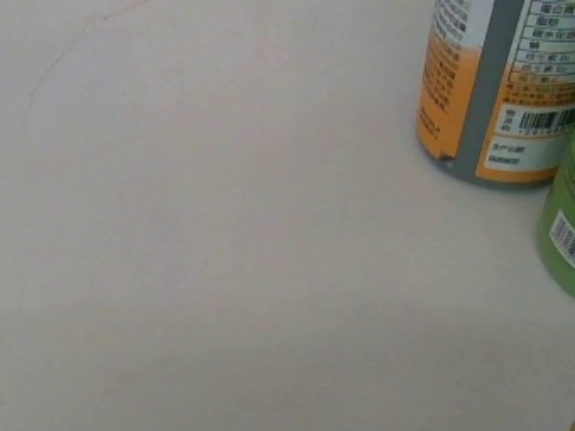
> The surface at (376, 215) or the surface at (536, 12): which one is nearer the camera?
surface at (536, 12)
> Report the point-to-point distance between the surface at (376, 215) and the surface at (54, 117). Give it in centimetres.
12.7
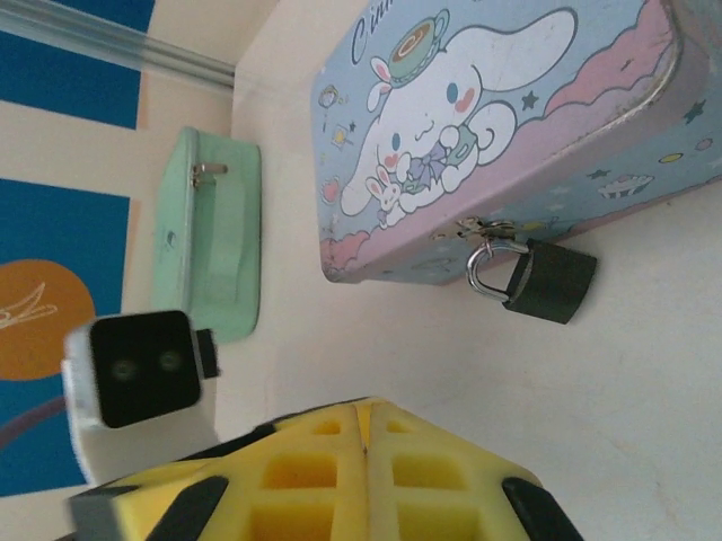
> The surface at (230, 20) or the surface at (542, 36): which one is nearer the camera?
surface at (542, 36)
> Report the point-to-point distance between the surface at (352, 460) and the surface at (230, 20). Give it in centimetres.
72.7
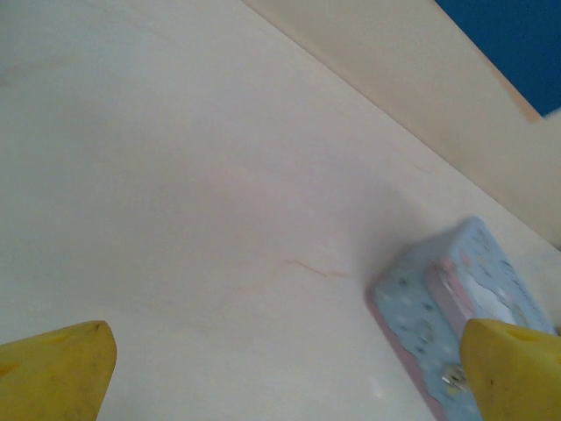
> The surface at (138, 235) or the surface at (212, 52): which one is nearer the camera?
surface at (138, 235)
> Report the point-to-point distance between the surface at (170, 118) and the surface at (8, 196). Give it in centimetres.
12.0
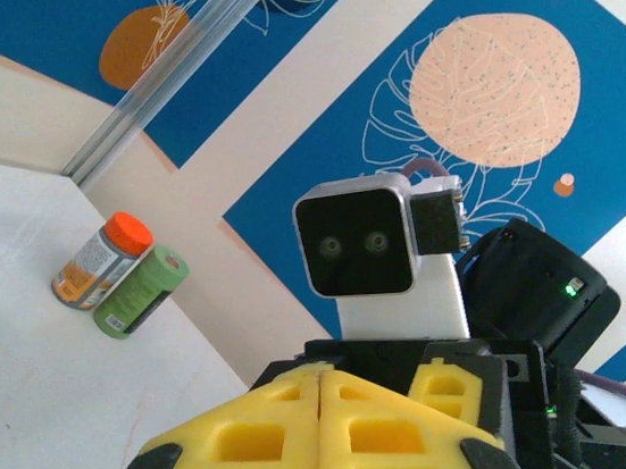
> The surface at (561, 80) or the surface at (189, 228): which one is nearer the camera?
surface at (561, 80)
> Report the point-to-point distance between the surface at (74, 151) and the surface at (189, 228). Give it in centimetres.
23.2
